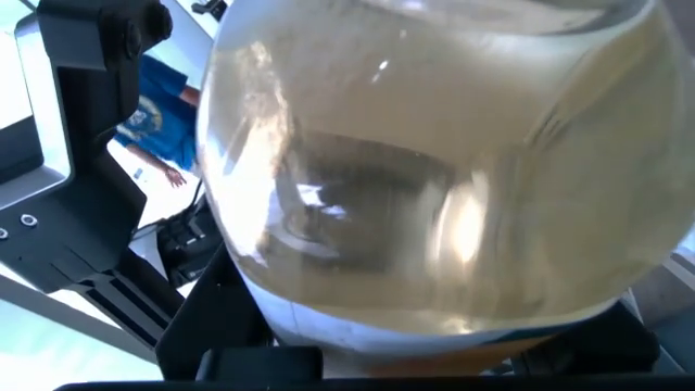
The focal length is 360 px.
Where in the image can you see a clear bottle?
[434,163]

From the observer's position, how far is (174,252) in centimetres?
67.7

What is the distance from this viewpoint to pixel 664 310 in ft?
2.896
